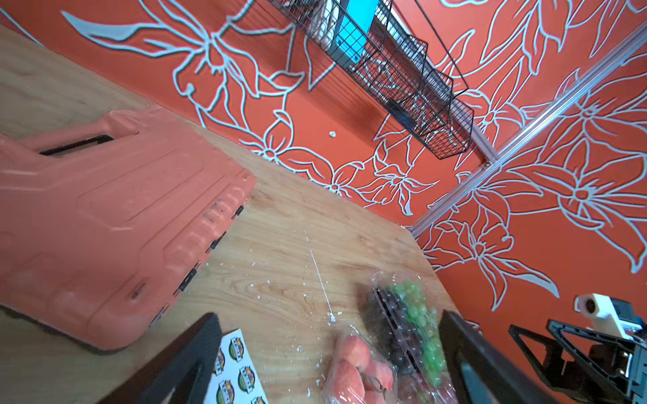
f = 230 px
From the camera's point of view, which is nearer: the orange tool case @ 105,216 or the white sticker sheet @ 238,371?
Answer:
The orange tool case.
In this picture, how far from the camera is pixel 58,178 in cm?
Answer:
19.3 cm.
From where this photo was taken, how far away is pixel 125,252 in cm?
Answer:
19.0 cm.
